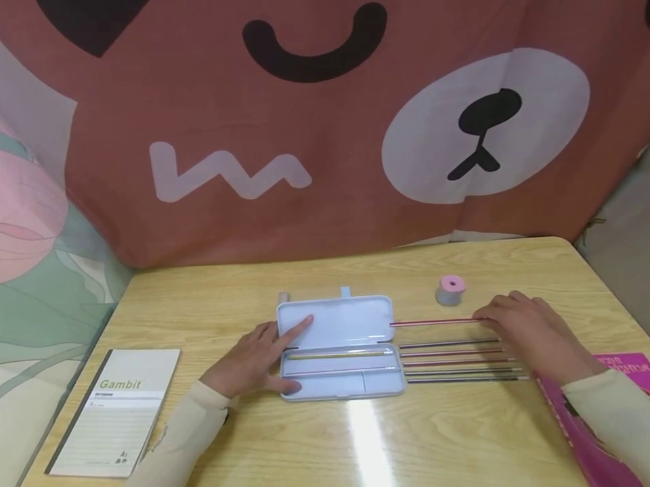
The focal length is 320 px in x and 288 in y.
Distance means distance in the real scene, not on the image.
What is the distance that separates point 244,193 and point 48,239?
1.133 ft

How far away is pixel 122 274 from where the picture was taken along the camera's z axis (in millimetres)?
710

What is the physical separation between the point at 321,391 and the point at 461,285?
0.324m

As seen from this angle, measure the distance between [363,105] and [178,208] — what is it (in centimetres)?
40.2

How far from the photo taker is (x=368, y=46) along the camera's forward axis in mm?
426

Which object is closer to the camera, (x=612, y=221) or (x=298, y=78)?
(x=298, y=78)

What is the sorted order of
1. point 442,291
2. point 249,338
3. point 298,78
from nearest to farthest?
1. point 298,78
2. point 249,338
3. point 442,291

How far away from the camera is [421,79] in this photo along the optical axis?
459 mm

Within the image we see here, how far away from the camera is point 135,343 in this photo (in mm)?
607

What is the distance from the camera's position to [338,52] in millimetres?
425

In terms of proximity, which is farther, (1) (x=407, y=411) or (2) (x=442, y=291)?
(2) (x=442, y=291)

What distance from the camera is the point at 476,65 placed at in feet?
1.471

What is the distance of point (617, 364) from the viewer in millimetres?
513

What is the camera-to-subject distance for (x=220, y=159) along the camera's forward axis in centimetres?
54.8

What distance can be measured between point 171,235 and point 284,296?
0.926 ft

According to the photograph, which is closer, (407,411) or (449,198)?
(407,411)

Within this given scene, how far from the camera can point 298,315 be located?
1.872 feet

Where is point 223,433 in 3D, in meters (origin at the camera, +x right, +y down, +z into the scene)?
(-0.157, 0.325, 0.486)

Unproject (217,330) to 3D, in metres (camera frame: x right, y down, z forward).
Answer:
(-0.213, 0.192, 0.625)

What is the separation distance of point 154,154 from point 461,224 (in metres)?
0.615

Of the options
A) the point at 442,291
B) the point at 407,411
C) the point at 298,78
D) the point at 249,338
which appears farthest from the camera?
the point at 442,291

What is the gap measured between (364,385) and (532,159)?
0.521m

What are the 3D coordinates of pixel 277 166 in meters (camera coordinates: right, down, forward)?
(-0.083, -0.149, 0.554)
